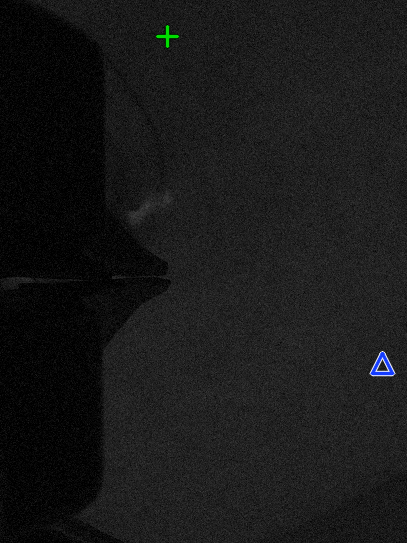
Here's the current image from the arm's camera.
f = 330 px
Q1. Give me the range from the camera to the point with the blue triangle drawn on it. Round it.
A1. 0.32 metres

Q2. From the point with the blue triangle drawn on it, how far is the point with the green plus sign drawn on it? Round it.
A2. 0.32 metres

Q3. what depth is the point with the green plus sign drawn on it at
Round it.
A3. 0.15 metres

